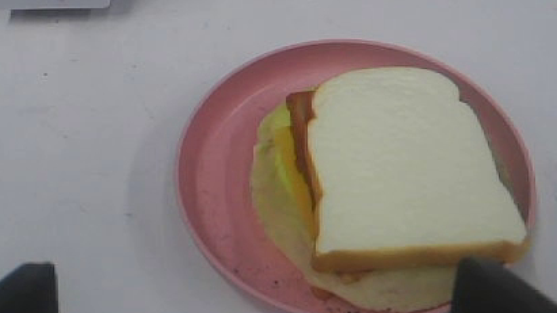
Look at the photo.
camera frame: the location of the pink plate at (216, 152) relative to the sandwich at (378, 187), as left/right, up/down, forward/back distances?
9.2cm to the left, 1.7cm up and 7.5cm forward
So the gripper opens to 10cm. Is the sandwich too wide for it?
yes
